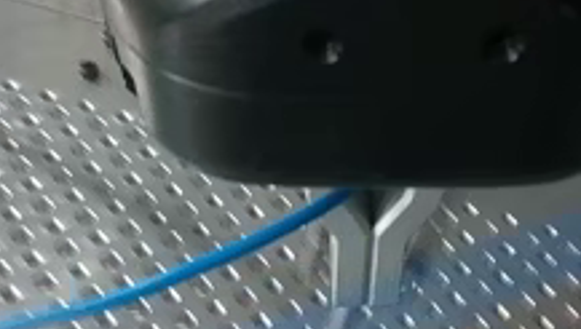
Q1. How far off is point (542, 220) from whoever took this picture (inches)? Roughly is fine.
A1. The range from the camera to point (542, 220) is 16 inches.

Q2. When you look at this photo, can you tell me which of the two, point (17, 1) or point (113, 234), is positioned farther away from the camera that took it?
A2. Looking at point (17, 1) and point (113, 234), the one further back is point (17, 1).

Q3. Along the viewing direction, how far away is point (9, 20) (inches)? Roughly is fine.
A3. Point (9, 20) appears at a camera distance of 18 inches.

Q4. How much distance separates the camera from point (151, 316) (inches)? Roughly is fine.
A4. From where the picture was taken, point (151, 316) is about 13 inches away.

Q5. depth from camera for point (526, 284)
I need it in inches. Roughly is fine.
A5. The depth of point (526, 284) is 15 inches.

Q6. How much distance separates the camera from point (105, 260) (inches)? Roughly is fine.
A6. Point (105, 260) has a depth from the camera of 14 inches.

